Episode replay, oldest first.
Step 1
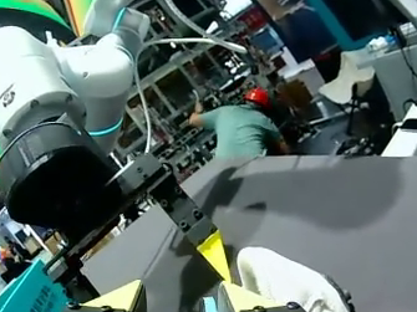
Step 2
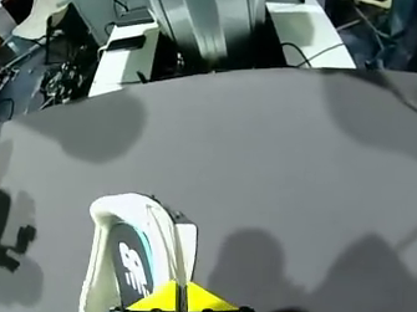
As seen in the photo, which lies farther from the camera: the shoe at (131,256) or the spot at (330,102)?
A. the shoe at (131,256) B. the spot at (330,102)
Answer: B. the spot at (330,102)
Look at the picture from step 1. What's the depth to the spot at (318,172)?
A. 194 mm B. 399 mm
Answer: B. 399 mm
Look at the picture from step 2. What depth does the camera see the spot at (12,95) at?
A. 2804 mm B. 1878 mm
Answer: B. 1878 mm
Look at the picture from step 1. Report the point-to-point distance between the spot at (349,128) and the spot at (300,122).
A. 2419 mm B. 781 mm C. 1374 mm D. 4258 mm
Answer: B. 781 mm
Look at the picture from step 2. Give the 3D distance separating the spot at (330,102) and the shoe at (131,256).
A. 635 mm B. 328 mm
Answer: B. 328 mm
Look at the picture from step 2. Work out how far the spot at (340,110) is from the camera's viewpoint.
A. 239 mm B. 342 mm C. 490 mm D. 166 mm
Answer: B. 342 mm
